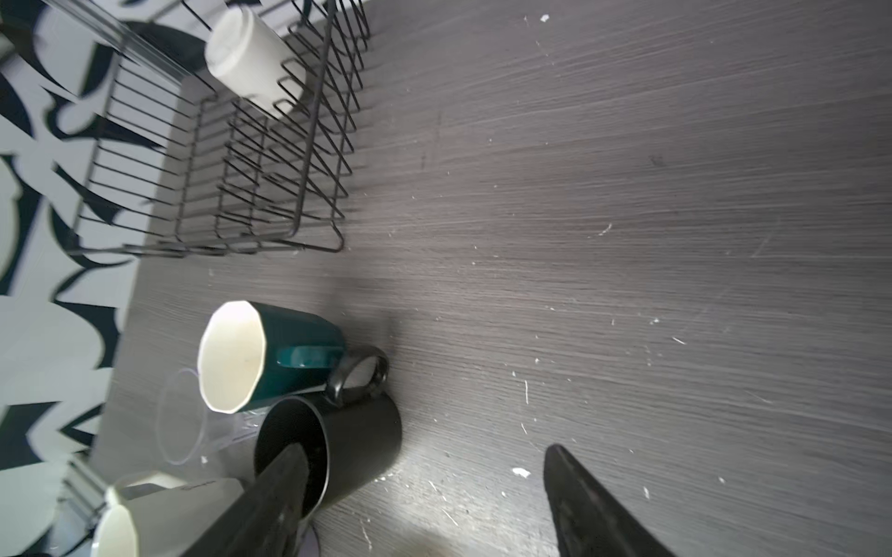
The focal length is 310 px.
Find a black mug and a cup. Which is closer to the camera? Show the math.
Black mug: pixel (345, 424), depth ~ 23.5 cm
Cup: pixel (249, 56), depth ~ 33.9 cm
Compare the depths: 23.5 < 33.9
Closer: black mug
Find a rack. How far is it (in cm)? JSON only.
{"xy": [212, 177], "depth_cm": 53.1}
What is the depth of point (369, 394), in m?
0.276
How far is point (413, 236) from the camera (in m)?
0.331
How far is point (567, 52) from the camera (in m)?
0.291
